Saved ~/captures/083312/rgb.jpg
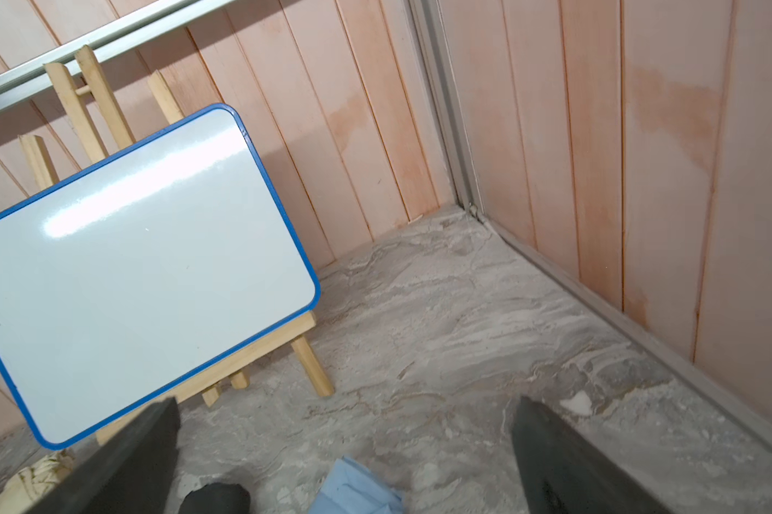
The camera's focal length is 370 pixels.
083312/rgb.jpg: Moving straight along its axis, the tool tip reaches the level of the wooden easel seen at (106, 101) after 11.6 inches.
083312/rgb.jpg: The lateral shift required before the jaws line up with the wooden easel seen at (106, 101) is 9.3 inches to the left.
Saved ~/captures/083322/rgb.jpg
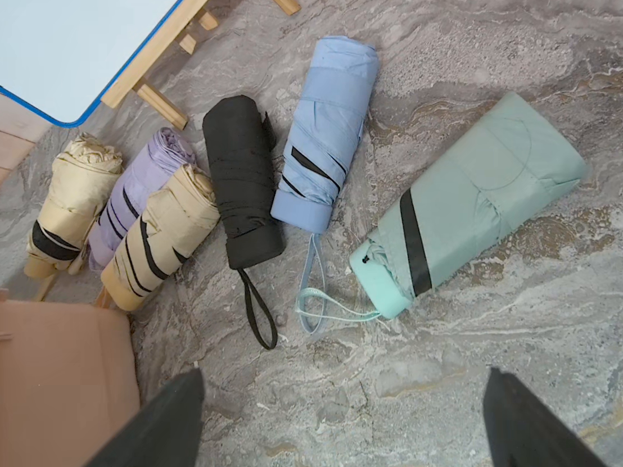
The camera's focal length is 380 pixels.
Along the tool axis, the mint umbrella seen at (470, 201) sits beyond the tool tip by 6.0 inches.
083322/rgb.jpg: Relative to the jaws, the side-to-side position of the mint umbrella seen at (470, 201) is 3.1 inches to the right.
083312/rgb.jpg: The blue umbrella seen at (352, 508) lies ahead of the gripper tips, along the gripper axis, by 3.0 inches.
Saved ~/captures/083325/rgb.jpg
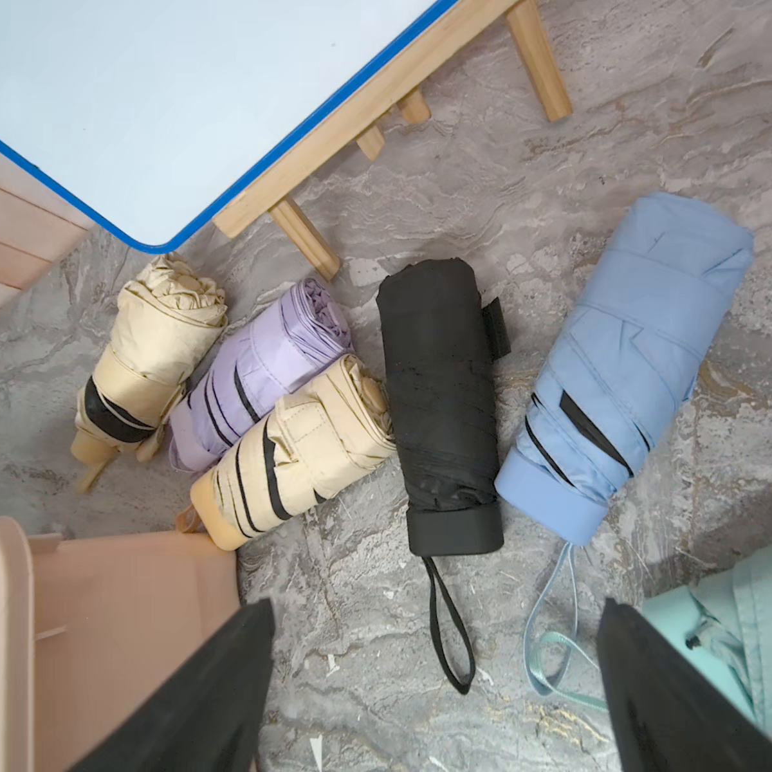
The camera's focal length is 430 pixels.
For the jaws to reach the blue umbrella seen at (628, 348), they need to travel 3.3 inches to the right, 0.5 inches up and 4.7 inches forward.
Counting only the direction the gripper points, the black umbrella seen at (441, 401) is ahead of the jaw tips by 5.6 inches.
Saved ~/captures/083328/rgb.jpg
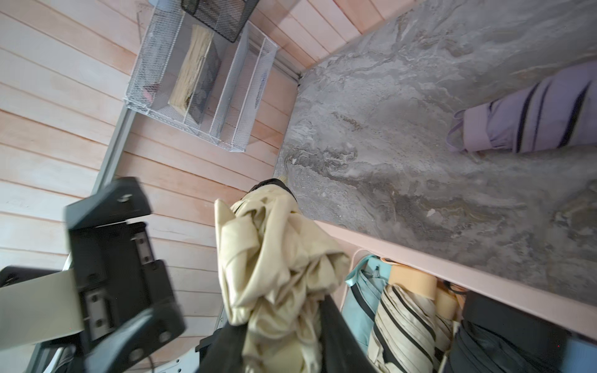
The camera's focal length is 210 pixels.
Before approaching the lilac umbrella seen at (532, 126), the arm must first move 9.7 inches to the right and 1.7 inches up.
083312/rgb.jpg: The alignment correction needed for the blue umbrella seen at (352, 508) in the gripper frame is 0.0 inches to the right and 7.6 inches down.
